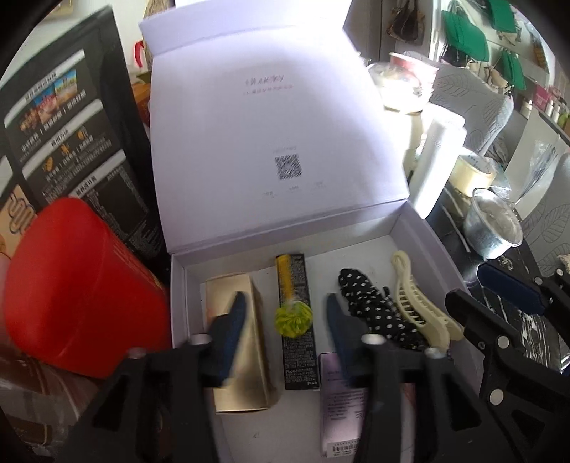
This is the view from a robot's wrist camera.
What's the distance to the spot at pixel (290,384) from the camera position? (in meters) Looks like 0.134 m.
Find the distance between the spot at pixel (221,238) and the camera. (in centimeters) About 16.6 cm from the camera.
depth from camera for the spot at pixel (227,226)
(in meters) 0.165 m.
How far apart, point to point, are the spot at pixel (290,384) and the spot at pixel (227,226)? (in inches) Close to 5.1 in.
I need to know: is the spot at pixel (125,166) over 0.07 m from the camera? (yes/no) yes
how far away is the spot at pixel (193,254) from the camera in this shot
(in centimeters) Close to 16.7 cm.
